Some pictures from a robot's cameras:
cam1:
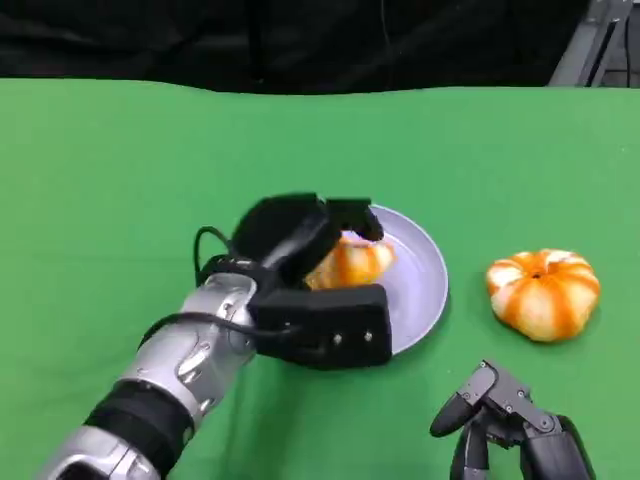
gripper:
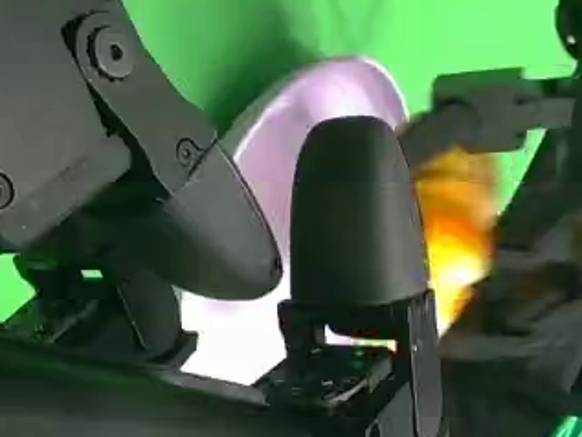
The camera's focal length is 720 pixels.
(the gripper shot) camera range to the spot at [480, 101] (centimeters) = 22.7
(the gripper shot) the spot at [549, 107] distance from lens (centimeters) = 22.4
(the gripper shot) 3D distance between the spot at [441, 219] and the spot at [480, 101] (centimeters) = 4.0
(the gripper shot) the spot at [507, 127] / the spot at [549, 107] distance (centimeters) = 1.4
